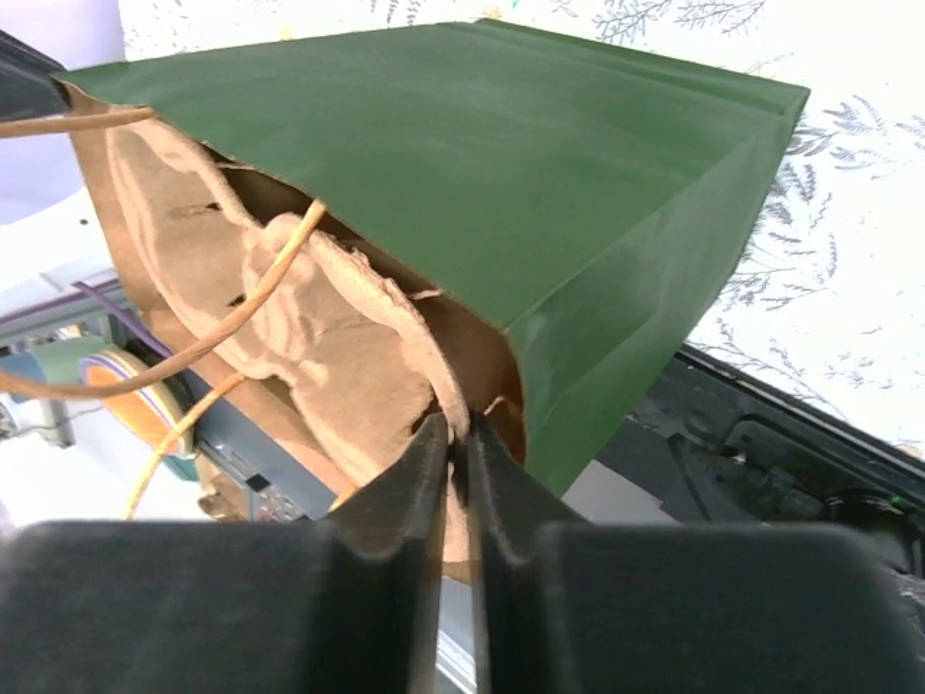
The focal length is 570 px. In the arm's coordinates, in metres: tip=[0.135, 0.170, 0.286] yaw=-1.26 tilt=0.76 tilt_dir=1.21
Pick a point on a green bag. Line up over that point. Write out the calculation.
Green bag: pixel (573, 184)
Going straight down, the gripper lands at: (729, 235)
Offset right in the picture ≈ -0.002 m
Offset up in the picture ≈ 0.055 m
Picture right, in the arm's axes = (cos(yaw), sin(yaw)) = (cos(-1.26), sin(-1.26)) = (0.306, -0.952)
Picture up, in the arm's axes = (-sin(yaw), cos(yaw)) = (0.952, 0.306)
Move = offset right · picture right + offset up · picture up = -0.002 · (0.306, -0.952) + 0.055 · (0.952, 0.306) = (0.052, 0.019) m
Goal = tip + move = (0.135, 0.170) + (0.052, 0.019) = (0.187, 0.189) m
Distance to move = √(0.052² + 0.019²) = 0.055 m
Lined up before the move (within 0.02 m)? 0.055 ≥ 0.02, so no
